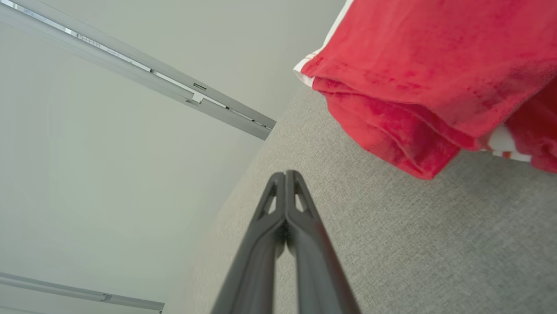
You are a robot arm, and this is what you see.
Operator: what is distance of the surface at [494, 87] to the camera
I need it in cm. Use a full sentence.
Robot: In camera coordinates, the surface at [494, 87] has a depth of 8.7 centimetres.
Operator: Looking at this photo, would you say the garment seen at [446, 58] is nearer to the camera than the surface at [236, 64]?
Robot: Yes.
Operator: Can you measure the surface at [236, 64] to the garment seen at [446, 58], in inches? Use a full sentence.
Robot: distance from the surface at [236, 64] to the garment seen at [446, 58] is roughly 25.3 inches
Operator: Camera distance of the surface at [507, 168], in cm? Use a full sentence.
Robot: The distance from the camera to the surface at [507, 168] is 13.1 centimetres.
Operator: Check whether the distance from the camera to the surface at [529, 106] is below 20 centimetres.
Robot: Yes.
